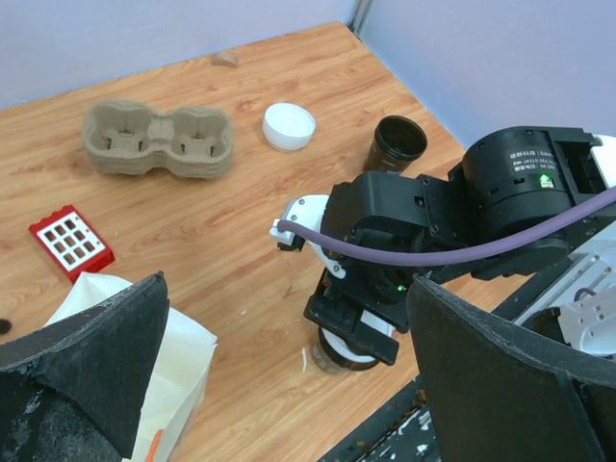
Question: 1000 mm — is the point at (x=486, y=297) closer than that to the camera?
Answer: yes

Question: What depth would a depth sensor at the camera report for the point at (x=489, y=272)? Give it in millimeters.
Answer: ~276 mm

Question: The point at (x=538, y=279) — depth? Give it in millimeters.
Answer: ~762 mm

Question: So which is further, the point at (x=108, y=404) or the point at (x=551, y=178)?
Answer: the point at (x=551, y=178)

